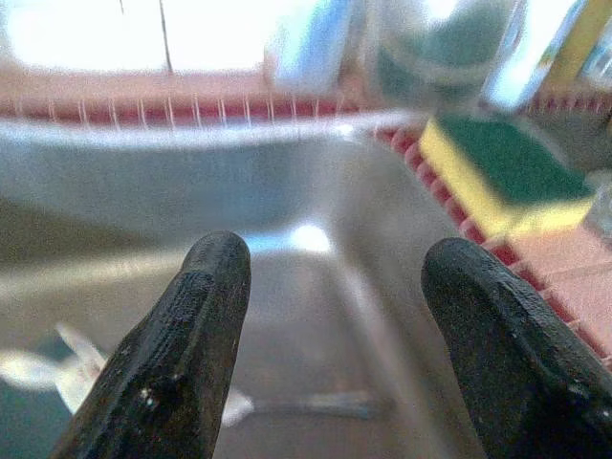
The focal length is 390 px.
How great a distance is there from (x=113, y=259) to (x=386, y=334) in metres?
0.254

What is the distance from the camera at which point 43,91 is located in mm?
285

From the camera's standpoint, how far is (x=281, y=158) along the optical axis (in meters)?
0.323

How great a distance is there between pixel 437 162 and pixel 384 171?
2.12 inches

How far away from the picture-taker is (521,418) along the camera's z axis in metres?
0.063

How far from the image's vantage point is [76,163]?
0.280m

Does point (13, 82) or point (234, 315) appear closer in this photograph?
point (234, 315)

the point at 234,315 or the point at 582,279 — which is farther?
the point at 582,279

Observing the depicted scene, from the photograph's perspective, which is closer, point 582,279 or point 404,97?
point 582,279

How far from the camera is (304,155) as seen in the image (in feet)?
1.059

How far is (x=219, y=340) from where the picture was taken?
0.074 metres

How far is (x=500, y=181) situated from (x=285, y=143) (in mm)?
162

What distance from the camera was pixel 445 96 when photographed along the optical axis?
11.19 inches

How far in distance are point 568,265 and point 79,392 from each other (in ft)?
0.956

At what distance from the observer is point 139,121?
279mm

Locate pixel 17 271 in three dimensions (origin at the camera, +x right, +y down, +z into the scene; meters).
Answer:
(-0.240, 0.036, 0.318)

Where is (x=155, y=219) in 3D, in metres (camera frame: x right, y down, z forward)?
(-0.134, -0.008, 0.340)
